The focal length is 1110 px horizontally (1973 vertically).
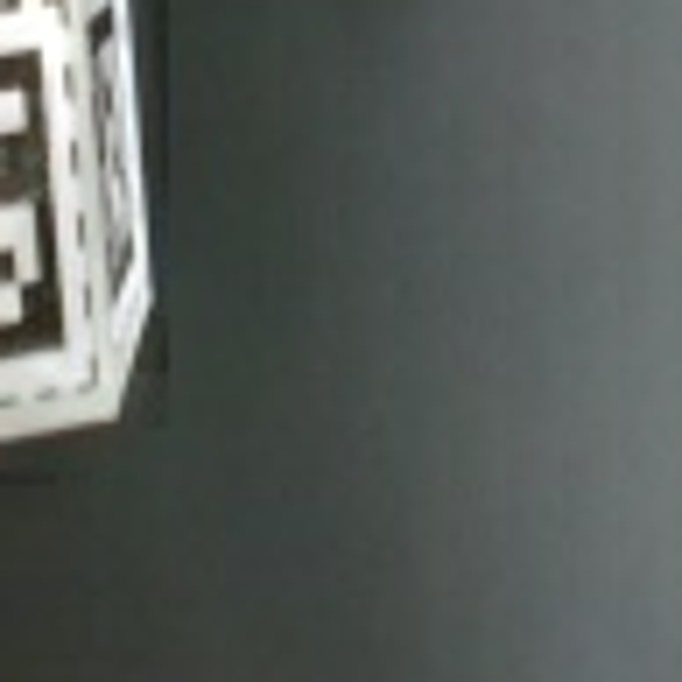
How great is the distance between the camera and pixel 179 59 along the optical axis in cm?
15.0

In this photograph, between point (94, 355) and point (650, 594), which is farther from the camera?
point (650, 594)

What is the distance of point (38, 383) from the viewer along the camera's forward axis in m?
0.125

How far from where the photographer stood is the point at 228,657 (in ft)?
0.534

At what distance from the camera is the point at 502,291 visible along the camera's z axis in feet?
0.512

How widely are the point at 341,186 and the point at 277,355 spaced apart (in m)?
0.016

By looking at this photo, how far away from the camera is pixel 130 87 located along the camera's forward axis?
149 millimetres

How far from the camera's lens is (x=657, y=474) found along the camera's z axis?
16.0cm

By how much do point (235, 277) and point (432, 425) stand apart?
0.030 meters

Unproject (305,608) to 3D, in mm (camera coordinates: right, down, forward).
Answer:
(-5, 22, 162)

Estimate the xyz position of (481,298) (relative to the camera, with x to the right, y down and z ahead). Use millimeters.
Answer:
(19, -3, 156)

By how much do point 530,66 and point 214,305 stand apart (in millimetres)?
47

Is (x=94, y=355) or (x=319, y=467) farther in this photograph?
(x=319, y=467)

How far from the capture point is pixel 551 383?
158mm

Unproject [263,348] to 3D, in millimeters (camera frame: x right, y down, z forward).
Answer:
(-11, 1, 156)

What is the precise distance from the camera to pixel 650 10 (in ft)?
0.496

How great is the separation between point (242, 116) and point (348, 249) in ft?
0.059

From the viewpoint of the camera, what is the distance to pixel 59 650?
0.162 m

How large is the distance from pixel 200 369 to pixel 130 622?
0.079 feet

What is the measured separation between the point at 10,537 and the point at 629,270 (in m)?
0.090
